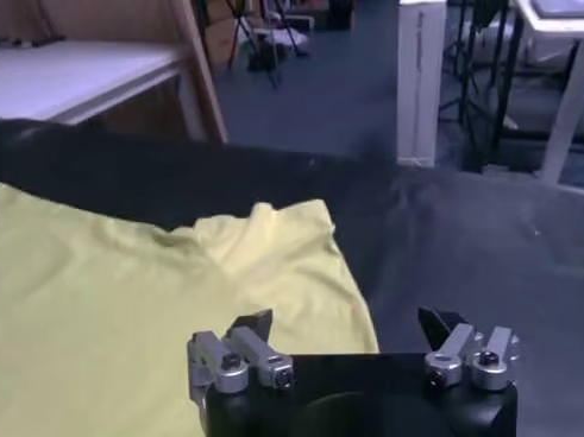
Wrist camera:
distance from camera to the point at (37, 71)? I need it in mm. 1154
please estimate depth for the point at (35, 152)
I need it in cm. 68.9
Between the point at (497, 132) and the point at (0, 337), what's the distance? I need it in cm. 216.9
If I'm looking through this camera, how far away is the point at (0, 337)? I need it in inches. 14.1
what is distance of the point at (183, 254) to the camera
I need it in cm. 42.3
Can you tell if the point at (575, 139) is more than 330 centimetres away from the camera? No.
